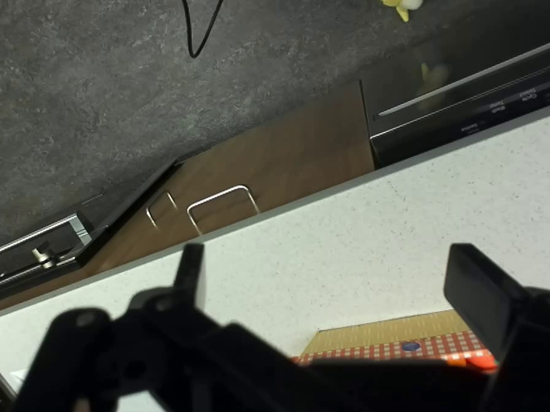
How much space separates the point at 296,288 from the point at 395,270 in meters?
0.119

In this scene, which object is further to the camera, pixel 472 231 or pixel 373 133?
pixel 373 133

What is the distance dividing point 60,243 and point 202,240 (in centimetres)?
53.7

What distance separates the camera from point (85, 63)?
1434 mm

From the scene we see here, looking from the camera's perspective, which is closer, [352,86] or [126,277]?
[126,277]

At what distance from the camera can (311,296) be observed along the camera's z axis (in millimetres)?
564

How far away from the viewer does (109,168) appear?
1585 mm

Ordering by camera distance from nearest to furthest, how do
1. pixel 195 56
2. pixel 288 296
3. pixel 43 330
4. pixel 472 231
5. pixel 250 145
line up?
pixel 472 231, pixel 288 296, pixel 43 330, pixel 250 145, pixel 195 56

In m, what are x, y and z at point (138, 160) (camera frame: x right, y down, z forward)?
(-0.483, -0.160, 1.548)

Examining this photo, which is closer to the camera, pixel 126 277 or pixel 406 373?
pixel 406 373

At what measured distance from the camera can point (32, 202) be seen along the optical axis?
1710 mm

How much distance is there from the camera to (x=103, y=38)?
1.387m

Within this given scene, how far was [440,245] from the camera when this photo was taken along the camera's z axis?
1.681 feet

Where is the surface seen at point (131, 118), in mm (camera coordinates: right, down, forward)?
(-487, -297, 1485)

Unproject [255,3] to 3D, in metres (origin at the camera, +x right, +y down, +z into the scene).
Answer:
(-0.056, -0.575, 1.267)

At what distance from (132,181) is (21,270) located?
0.638 metres

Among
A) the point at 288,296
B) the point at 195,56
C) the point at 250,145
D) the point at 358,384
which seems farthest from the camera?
the point at 195,56

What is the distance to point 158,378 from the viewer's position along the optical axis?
0.115m

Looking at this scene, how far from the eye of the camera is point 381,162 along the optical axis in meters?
0.559

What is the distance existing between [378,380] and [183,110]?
4.689ft

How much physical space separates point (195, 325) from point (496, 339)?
0.292ft

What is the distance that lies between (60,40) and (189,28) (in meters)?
0.470

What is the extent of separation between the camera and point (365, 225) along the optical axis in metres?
0.514
